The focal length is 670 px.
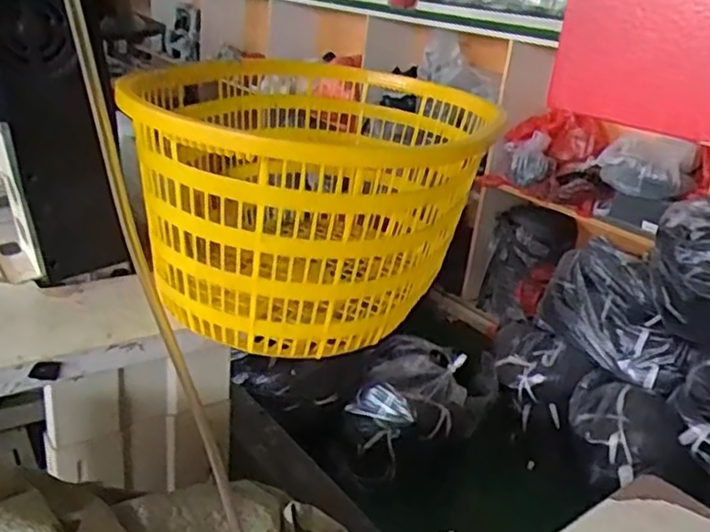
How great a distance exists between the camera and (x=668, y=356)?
5.903 feet

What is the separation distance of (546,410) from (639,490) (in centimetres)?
127.3

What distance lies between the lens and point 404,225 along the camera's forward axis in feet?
2.64

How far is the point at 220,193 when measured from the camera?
0.74 m

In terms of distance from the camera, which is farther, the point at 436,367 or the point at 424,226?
the point at 436,367

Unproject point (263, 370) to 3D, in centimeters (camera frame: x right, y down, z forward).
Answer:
(-24.0, 27.7, 177.4)

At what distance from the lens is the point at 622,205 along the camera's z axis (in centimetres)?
221.3

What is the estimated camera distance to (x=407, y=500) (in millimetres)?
1776

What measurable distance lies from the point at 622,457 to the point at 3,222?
146.3 centimetres

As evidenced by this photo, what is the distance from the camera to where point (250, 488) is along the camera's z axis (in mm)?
1007

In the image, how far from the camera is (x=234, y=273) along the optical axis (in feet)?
2.54

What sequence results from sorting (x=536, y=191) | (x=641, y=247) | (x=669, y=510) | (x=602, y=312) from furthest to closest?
(x=536, y=191) → (x=641, y=247) → (x=602, y=312) → (x=669, y=510)

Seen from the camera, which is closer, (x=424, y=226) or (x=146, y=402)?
(x=424, y=226)

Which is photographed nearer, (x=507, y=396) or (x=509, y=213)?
(x=507, y=396)

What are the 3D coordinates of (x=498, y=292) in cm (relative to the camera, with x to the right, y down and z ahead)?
(56.5, 10.6, 264.8)

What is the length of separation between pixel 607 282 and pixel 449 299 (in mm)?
952

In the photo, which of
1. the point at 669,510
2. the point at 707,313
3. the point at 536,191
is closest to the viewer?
the point at 669,510

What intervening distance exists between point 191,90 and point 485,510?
1.44 meters

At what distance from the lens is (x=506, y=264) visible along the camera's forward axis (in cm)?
260.4

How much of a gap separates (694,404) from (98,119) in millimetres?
1614

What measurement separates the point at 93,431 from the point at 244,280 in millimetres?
410

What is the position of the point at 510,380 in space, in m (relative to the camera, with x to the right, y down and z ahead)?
(0.449, 0.332, 1.944)

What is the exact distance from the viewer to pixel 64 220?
102.0 cm
